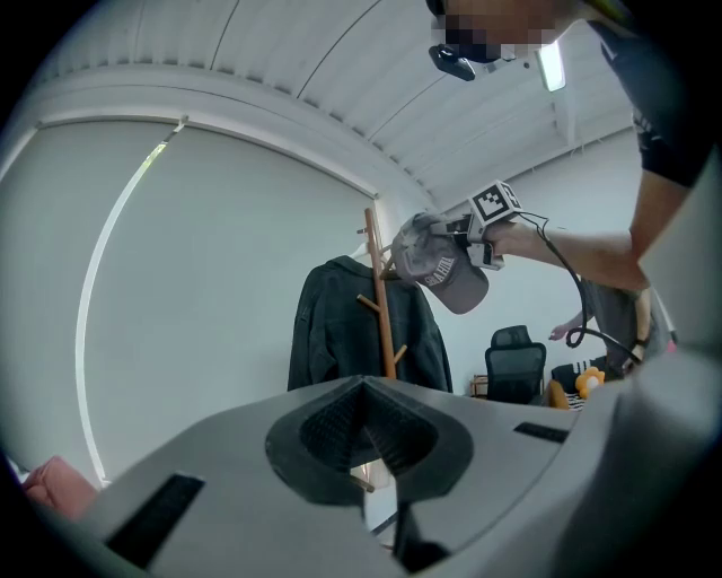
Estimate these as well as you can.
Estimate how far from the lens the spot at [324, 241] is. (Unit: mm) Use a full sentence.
The distance from the camera to the spot at [324, 241] comes out to 1205 mm.
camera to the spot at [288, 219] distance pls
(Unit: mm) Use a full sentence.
The estimated depth of the spot at [288, 219] from the camera is 1054 mm.
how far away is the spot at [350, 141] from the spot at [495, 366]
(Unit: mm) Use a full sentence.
Between the spot at [495, 366] and the spot at [350, 141], the distance is 2481 mm.
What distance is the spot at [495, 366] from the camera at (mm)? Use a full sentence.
From the lens, the spot at [495, 366] is about 1239 mm away.
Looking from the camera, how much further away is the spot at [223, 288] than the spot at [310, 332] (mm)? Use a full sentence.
The range offset of the spot at [223, 288] beyond the spot at [310, 332] is 308 mm.
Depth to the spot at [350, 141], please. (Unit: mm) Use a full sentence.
From where the picture was taken, the spot at [350, 141] is about 1310 mm away.
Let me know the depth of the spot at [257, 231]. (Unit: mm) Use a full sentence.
In camera coordinates, the spot at [257, 231] has a depth of 895 mm.
